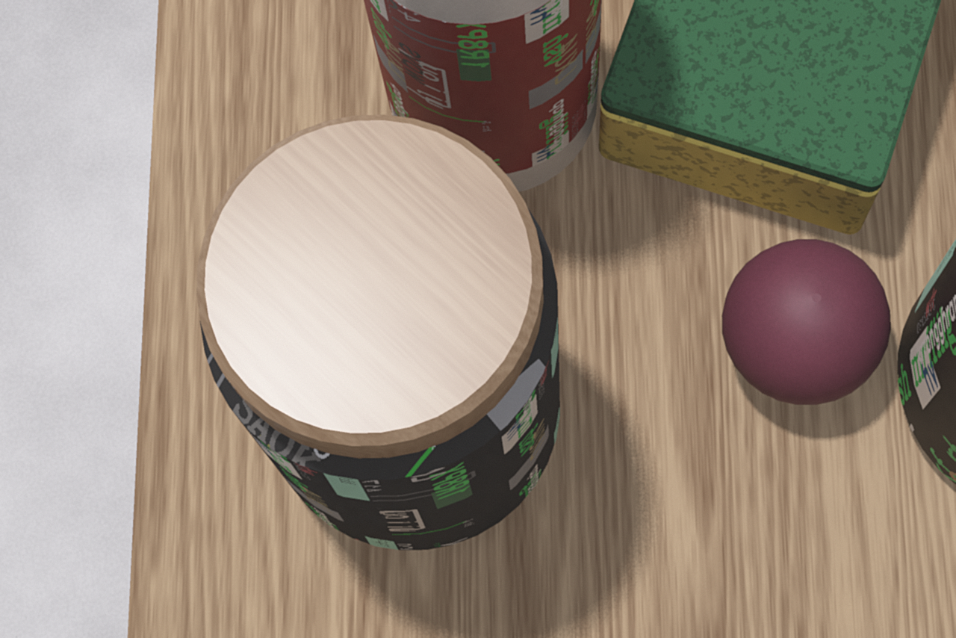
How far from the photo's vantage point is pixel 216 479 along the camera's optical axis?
0.45 m

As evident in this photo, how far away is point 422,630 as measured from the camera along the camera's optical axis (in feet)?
1.43

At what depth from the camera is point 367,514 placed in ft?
1.28

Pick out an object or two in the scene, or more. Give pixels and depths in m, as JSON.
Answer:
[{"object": "ball", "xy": [806, 322], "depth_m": 0.411}]

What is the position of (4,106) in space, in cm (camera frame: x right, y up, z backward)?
(-12.6, 5.7, -48.1)

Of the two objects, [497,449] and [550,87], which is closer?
[497,449]

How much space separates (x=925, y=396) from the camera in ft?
1.36

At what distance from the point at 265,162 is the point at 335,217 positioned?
0.02 meters

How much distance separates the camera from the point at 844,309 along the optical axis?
0.41 metres

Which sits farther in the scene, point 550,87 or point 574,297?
point 574,297

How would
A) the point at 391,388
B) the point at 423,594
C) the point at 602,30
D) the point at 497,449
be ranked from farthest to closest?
the point at 602,30
the point at 423,594
the point at 497,449
the point at 391,388

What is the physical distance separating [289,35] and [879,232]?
16.3 cm

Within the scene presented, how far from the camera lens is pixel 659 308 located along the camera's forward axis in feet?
1.49

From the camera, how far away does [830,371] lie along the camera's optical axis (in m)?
0.41

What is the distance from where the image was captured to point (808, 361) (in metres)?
0.41

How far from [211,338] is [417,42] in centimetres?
8.5

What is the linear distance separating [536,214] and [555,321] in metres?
0.11

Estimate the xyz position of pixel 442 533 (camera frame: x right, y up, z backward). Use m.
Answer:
(-0.008, -0.049, -0.416)
